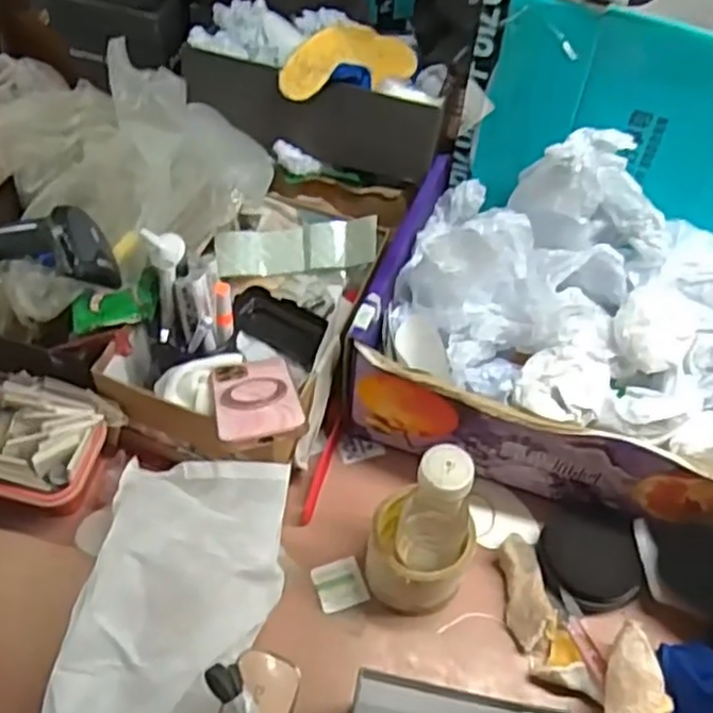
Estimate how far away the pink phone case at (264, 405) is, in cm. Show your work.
Edges: (214, 410), (298, 393)
Actual size ~ 7.5 cm
Size in the image = sqrt((298 - 214)**2 + (410 - 393)**2) = 86 px
Focal length ~ 740 px
Distance from the camera = focal length * actual size / size in the image = 740 * 7.5 / 86 = 64.5 cm
